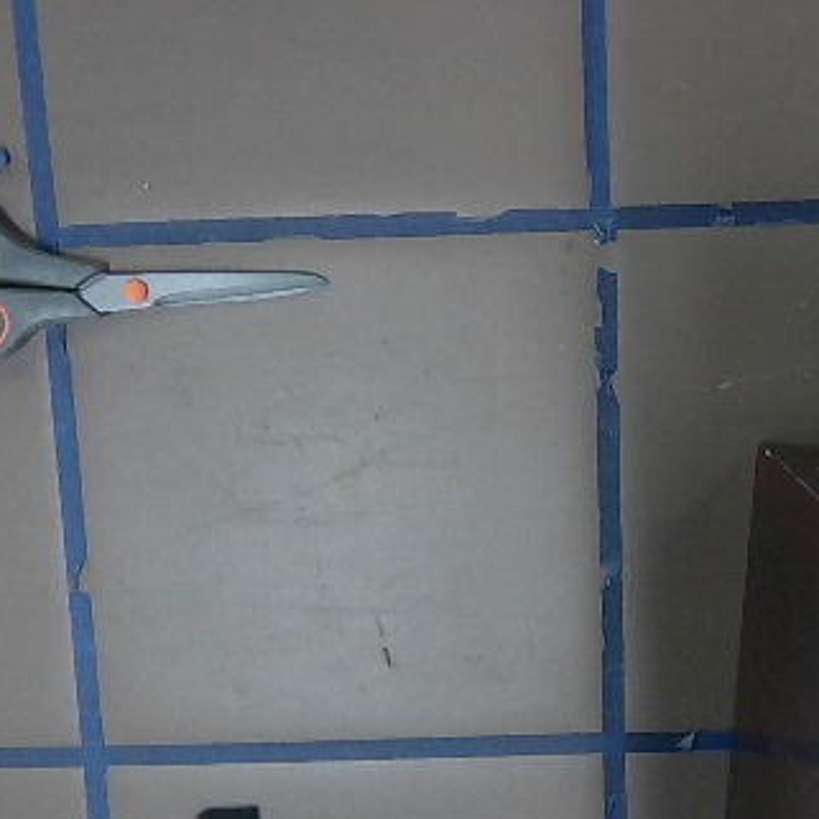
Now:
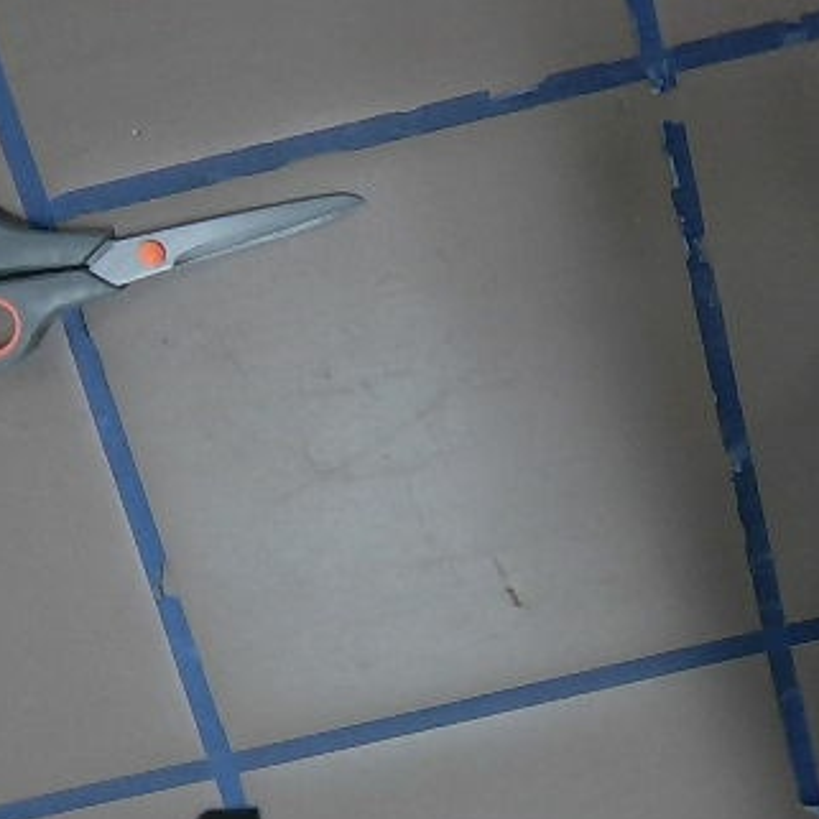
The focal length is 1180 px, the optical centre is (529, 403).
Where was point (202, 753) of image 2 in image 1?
[78, 741]
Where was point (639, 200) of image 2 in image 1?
[564, 330]
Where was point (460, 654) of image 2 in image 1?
[329, 699]
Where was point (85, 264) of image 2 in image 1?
[77, 288]
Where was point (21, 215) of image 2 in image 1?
[32, 236]
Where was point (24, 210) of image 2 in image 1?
[35, 232]
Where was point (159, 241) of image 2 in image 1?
[145, 281]
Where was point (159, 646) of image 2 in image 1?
[63, 635]
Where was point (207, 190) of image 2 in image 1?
[196, 245]
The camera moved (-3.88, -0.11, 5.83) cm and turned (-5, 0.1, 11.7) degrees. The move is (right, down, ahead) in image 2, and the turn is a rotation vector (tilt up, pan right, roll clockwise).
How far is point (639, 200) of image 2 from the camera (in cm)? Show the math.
In image 1: (564, 330)
Lens distortion: small
Corrected for the turn = (564, 330) rotated by (5, -0.1, -11.7) degrees = (536, 221)
Disparity in x = 536 - 639 = -103 px
Pixels from centre = 536 - 529 = 7 px
Depth = (focal length * move right - pixels from centre * move ahead) / disparity = (1180 * (-3.88) - 7 * 5.83) / (-103) = (-4578.4 - 40.81) / (-103) = -4619.21 / (-103) = 44.8 cm
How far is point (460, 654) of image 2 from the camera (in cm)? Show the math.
In image 1: (329, 699)
Lens distortion: small
Corrected for the turn = (329, 699) rotated by (5, -0.1, -11.7) degrees = (383, 626)
Disparity in x = 383 - 460 = -77 px
Pixels from centre = 383 - 529 = -146 px
Depth = (focal length * move right - pixels from centre * move ahead) / disparity = (1180 * (-3.88) - (-146) * 5.83) / (-77) = (-4578.4 - (-851.18)) / (-77) = -3727.22 / (-77) = 48.4 cm
